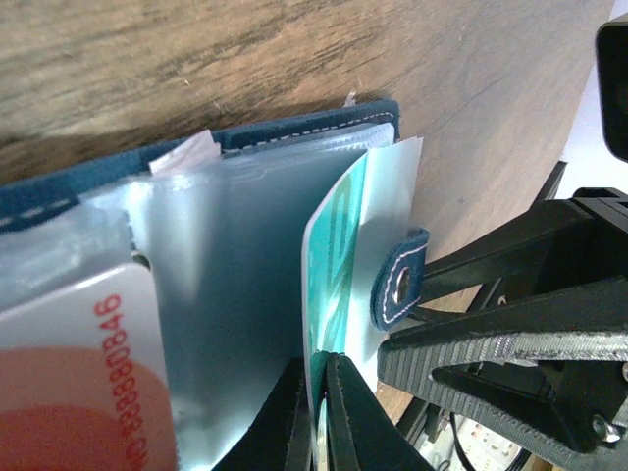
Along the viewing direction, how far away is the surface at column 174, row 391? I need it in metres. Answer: 0.069 metres.
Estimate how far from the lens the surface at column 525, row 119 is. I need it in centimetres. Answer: 23.9 centimetres.
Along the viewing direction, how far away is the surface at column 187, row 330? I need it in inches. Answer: 2.6 inches.
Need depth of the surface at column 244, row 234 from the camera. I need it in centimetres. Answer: 7.0 centimetres.
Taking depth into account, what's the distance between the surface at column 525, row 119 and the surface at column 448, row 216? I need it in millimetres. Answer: 110 millimetres.
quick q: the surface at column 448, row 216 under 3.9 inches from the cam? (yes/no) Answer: No.
